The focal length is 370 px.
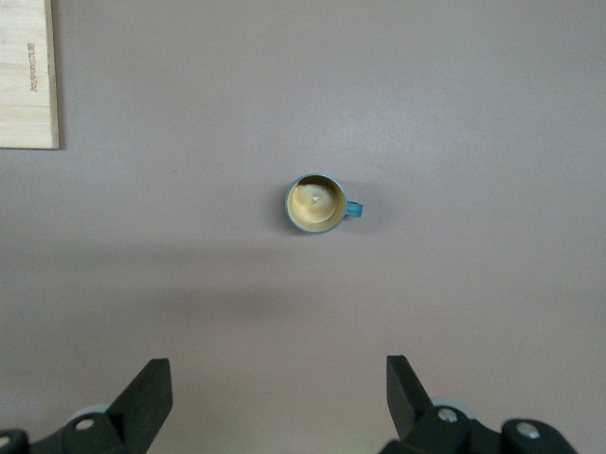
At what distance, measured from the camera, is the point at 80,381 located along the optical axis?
63.1 centimetres

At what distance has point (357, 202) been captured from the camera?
58.2 centimetres

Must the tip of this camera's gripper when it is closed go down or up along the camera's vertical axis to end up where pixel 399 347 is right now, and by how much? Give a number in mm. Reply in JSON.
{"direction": "down", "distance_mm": 140}

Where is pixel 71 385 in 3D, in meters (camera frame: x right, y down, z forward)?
(-0.408, 0.274, 0.633)

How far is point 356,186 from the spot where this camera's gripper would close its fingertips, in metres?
0.44

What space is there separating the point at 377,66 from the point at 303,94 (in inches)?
4.69

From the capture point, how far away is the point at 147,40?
1.826 feet

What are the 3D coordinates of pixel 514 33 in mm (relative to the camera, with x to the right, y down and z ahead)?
(313, -292, 543)

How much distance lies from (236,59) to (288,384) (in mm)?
536

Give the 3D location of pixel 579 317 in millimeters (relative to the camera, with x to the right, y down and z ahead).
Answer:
(450, 146, 597)

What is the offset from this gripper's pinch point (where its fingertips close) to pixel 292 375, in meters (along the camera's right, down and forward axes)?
(-0.012, 0.190, 0.457)

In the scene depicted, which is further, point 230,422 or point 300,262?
point 230,422

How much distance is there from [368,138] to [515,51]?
0.832ft

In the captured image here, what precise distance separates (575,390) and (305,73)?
27.04 inches

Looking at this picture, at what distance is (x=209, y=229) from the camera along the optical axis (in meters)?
0.59

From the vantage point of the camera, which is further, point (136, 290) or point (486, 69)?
point (136, 290)

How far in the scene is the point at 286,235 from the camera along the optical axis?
591mm

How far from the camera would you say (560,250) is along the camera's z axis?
584 millimetres

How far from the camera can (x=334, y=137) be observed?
0.57 metres

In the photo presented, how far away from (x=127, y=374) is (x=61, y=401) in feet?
0.44

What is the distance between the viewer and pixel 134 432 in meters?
0.12

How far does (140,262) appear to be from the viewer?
602 mm

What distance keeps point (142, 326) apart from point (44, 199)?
10.32 inches

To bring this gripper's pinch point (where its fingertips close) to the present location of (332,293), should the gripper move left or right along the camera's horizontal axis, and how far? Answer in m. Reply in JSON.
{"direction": "right", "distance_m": 0.056}
